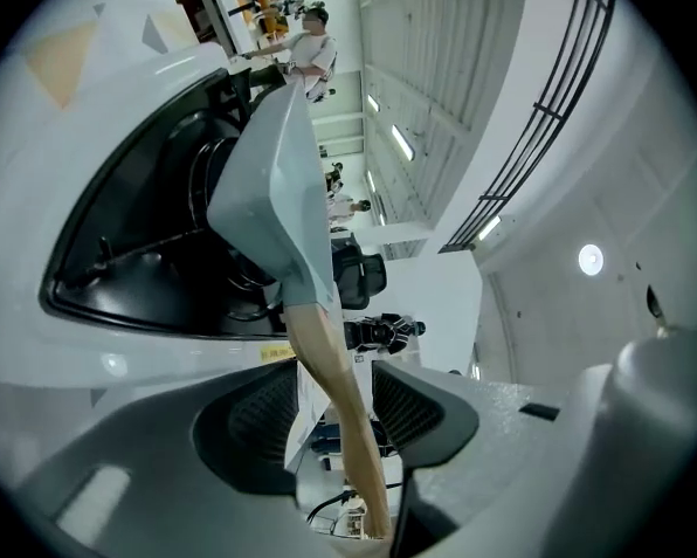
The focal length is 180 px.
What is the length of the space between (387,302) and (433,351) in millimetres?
1202

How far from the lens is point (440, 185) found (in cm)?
249.3

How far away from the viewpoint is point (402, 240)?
2.821m

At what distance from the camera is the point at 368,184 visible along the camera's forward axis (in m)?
4.931

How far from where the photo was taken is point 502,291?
15.122 ft

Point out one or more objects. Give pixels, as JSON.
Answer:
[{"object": "pan", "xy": [276, 179]}, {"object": "handle", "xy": [336, 391]}, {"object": "stove", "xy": [144, 252]}]

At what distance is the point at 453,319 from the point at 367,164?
470.5cm

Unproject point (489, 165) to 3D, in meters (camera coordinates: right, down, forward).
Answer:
(1.533, -1.215, 1.431)

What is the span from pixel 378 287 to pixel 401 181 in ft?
11.468

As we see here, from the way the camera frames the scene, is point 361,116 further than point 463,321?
Yes

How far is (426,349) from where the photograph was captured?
9.383ft

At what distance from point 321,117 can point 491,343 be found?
9.038m

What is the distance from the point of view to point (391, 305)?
10.259 feet

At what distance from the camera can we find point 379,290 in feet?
3.983

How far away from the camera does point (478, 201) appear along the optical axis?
2.262 meters

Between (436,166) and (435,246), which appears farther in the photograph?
(435,246)

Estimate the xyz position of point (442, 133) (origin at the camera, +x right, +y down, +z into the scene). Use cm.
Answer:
(138.5, -209.1, 196.9)

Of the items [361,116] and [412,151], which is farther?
[361,116]
